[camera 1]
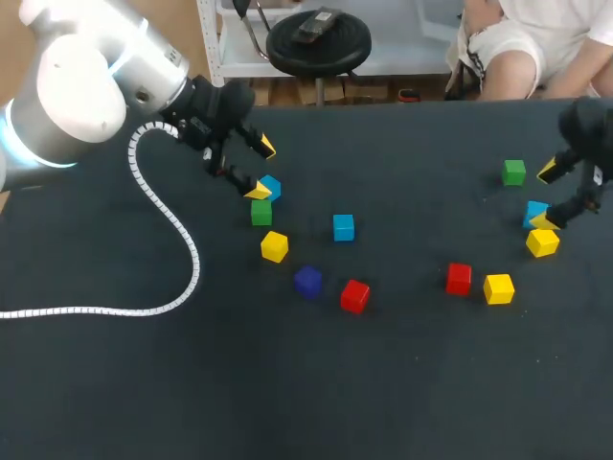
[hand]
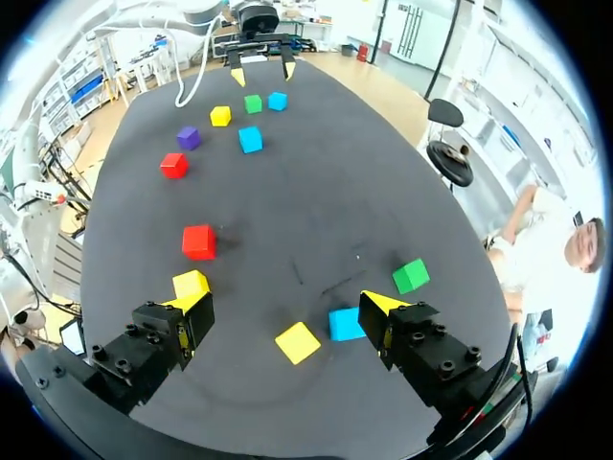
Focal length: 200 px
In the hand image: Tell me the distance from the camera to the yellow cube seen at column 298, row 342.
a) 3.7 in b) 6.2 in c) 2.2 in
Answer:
b
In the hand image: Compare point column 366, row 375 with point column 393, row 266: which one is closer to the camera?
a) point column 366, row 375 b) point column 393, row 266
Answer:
a
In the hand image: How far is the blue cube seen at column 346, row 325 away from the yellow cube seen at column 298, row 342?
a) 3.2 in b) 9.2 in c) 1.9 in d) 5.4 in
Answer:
c
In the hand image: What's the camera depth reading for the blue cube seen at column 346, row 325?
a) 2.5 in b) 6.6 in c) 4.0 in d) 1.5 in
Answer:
b
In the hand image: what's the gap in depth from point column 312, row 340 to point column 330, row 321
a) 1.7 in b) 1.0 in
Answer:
b
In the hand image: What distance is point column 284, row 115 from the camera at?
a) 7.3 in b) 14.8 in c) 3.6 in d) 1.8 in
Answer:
b
